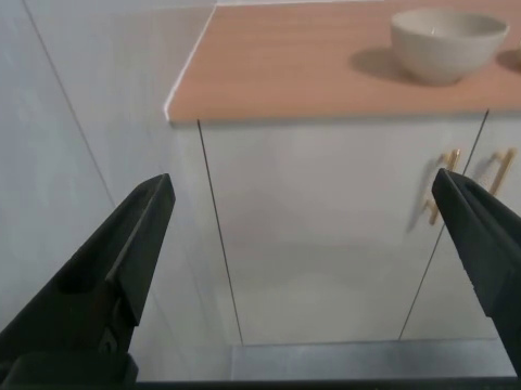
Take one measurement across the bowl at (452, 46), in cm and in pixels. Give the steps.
True size: about 12.8 cm
Edges: (392, 46), (498, 46)
Size in the image = 498 - 392 = 106 px
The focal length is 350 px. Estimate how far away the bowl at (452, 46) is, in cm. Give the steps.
Depth = focal length * true size / size in the image = 350 * 12.8 / 106 = 42.3 cm
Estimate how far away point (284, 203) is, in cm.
57.1
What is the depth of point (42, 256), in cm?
21.4
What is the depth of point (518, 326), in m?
0.081
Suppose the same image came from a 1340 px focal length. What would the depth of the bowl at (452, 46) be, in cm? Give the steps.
Depth = focal length * true size / size in the image = 1340 * 12.8 / 106 = 161.8 cm
